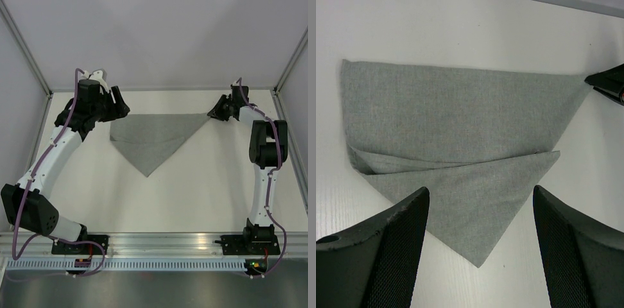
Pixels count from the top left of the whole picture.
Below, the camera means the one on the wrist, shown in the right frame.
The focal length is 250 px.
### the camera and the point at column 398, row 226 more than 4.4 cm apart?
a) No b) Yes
b) Yes

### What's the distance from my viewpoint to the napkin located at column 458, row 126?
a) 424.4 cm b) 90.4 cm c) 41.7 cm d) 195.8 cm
c) 41.7 cm

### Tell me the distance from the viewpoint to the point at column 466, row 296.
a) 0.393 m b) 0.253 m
a) 0.393 m

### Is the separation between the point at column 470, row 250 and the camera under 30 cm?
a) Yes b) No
b) No

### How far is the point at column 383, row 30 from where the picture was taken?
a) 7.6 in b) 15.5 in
b) 15.5 in

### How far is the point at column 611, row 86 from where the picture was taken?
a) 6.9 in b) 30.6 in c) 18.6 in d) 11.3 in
c) 18.6 in

